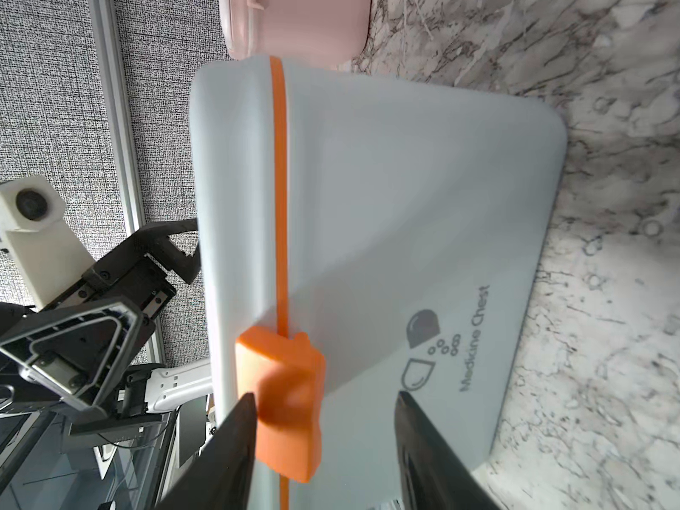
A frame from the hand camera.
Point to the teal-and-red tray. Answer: no teal-and-red tray in this image
Estimate the camera's range to pixel column 590, row 490. (in cm) Answer: 13.3
